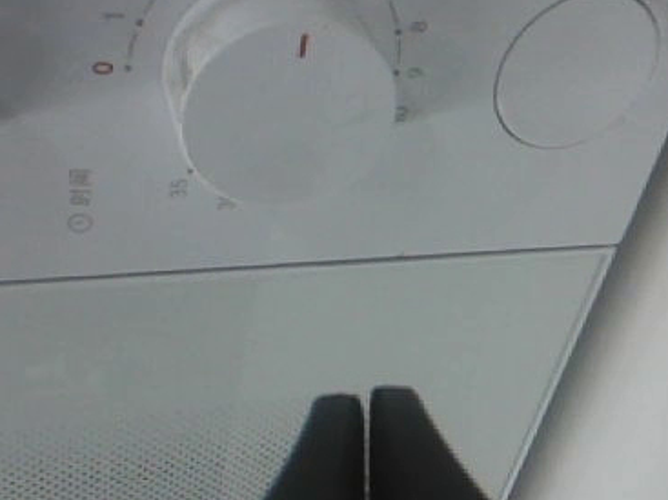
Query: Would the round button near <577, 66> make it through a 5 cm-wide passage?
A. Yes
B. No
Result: A
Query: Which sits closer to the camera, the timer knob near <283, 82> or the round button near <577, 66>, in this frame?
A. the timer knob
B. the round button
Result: A
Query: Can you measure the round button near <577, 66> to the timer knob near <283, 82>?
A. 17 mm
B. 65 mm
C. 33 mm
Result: B
